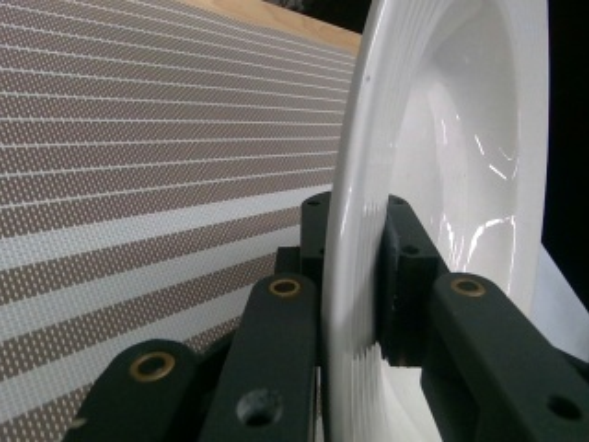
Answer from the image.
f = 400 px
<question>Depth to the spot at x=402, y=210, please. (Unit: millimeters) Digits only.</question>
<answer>98</answer>
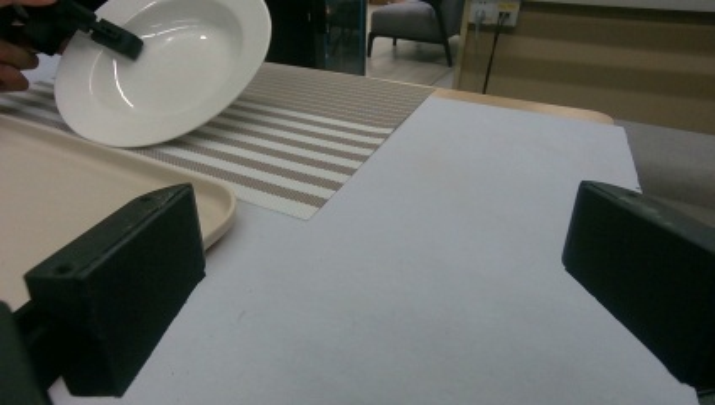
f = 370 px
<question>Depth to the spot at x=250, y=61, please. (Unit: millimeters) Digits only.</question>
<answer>333</answer>
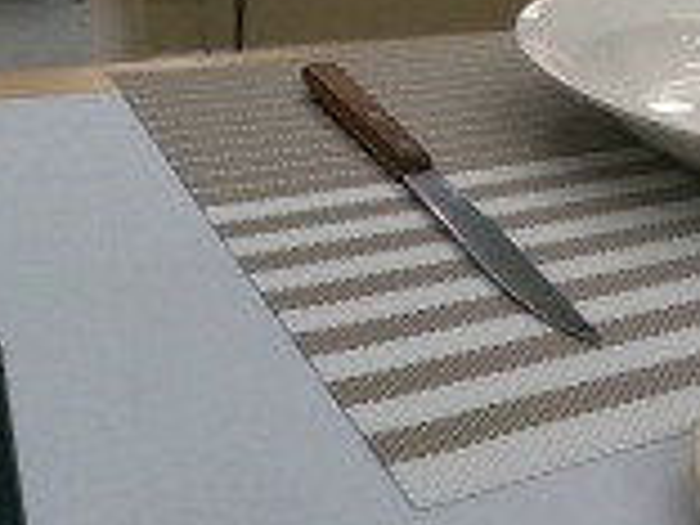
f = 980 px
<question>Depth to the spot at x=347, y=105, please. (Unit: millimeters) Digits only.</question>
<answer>380</answer>
